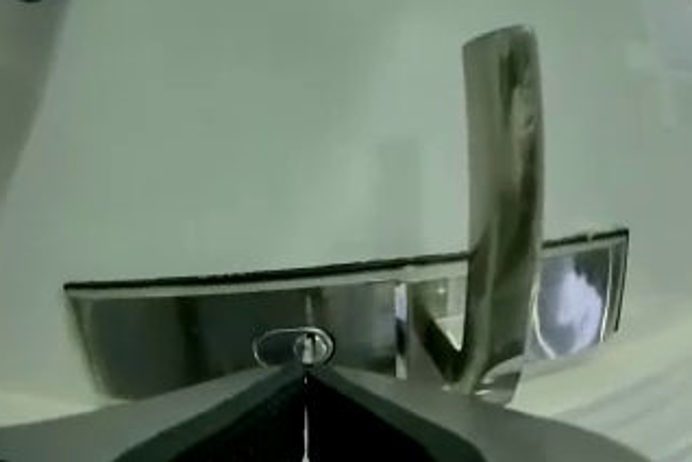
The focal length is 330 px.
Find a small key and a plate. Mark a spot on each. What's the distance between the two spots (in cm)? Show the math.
Small key: at (299, 347), depth: about 15.8 cm
Plate: at (173, 327), depth: about 16.2 cm
Offset in the image plane: about 6.7 cm
Depth offset = 16.2 - 15.8 = 0.4 cm
Total distance = sqrt(offset in the image plane^2 + depth offset^2) = sqrt(6.7^2 + 0.4^2) = 6.7 cm
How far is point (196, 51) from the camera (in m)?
0.156
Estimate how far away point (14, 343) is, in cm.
17.3
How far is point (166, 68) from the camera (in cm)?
15.8
